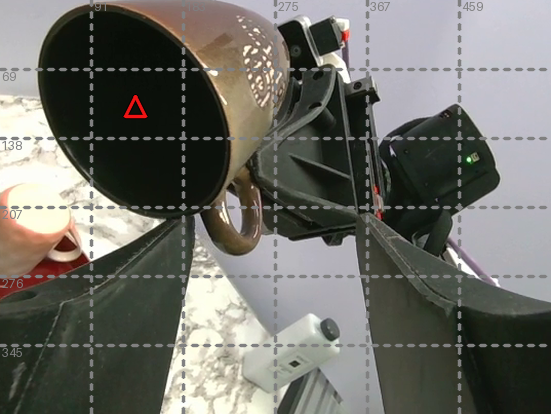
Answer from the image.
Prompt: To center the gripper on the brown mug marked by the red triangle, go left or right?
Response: left

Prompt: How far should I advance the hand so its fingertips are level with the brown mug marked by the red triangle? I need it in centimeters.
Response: 3.2 cm

